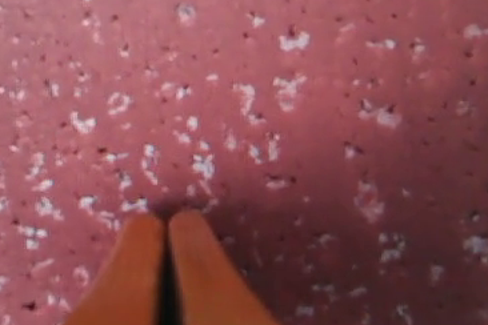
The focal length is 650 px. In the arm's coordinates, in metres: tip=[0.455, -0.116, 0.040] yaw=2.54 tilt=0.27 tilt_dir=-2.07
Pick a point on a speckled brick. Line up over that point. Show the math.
Speckled brick: at (319, 44)
Spot straight below the gripper: (168, 254)
Offset right in the picture: about 0.028 m
Offset up in the picture: about 0.040 m
Picture right, in the arm's axes = (cos(yaw), sin(yaw)) = (cos(2.54), sin(2.54)) = (-0.824, 0.566)
Picture up, in the arm's axes = (-sin(yaw), cos(yaw)) = (-0.566, -0.824)
Move = offset right * picture right + offset up * picture up = 0.028 * (-0.824, 0.566) + 0.040 * (-0.566, -0.824) = (-0.046, -0.017) m
New position = tip + move = (0.455, -0.116) + (-0.046, -0.017) = (0.409, -0.133) m
Length of the move = sqrt((-0.046)^2 + (-0.017)^2) = 0.049 m
Lined up to begin with (within 0.02 m)? 0.049 >= 0.02, so no
